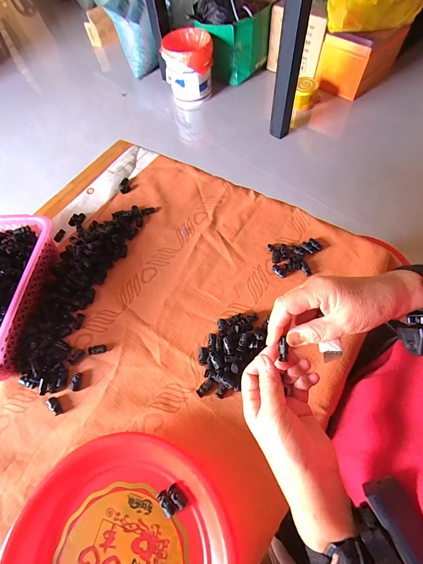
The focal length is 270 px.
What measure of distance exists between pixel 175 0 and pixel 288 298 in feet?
6.822

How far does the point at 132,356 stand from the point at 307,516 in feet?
0.998

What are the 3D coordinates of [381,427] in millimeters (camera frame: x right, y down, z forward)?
(193, 166, 309)

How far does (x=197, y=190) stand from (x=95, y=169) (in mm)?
265

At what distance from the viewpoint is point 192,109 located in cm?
158.4

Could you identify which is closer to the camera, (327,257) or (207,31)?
(327,257)

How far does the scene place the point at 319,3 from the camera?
1.362m

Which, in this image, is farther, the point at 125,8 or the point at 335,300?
the point at 125,8

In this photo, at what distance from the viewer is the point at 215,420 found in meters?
0.383

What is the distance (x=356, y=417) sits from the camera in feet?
1.165

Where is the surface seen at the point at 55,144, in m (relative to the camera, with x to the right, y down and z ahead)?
(-0.822, -0.724, 1.427)

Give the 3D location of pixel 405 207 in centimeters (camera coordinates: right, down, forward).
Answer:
(116.5, -45.0, 163.2)

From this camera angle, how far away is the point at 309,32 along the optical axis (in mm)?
1382

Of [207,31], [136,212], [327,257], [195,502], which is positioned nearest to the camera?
[195,502]

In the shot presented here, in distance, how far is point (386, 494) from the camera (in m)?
0.223

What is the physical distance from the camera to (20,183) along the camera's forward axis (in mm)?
1366

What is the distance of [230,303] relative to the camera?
46.2 cm

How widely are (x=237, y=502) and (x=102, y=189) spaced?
623 mm

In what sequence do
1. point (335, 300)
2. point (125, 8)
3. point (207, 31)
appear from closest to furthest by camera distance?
point (335, 300) → point (207, 31) → point (125, 8)

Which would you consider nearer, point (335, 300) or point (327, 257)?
point (335, 300)

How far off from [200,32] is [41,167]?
41.80 inches

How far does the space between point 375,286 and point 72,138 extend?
1.627 meters

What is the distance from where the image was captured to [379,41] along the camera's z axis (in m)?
1.348
